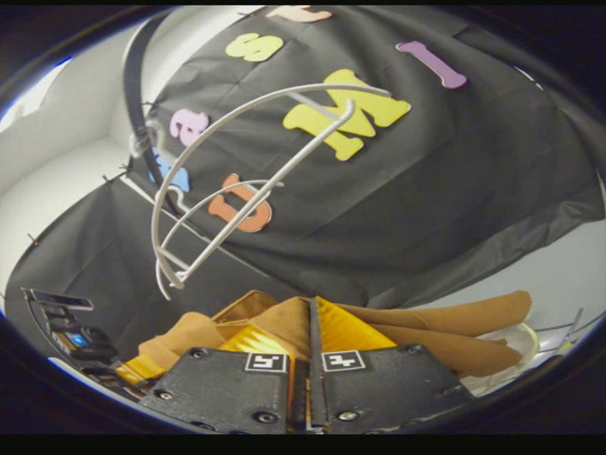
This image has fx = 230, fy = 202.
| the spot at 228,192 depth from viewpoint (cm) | 123.0 |
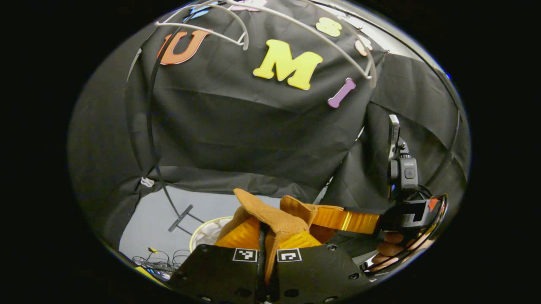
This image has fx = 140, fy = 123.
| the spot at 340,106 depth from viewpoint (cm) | 70.8 |
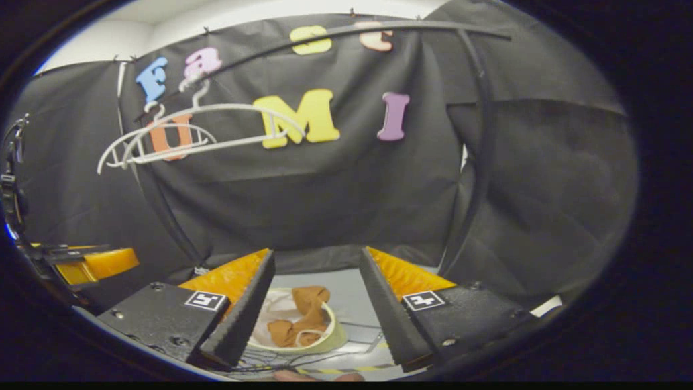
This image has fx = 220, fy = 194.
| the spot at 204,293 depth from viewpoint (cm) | 7.4 |
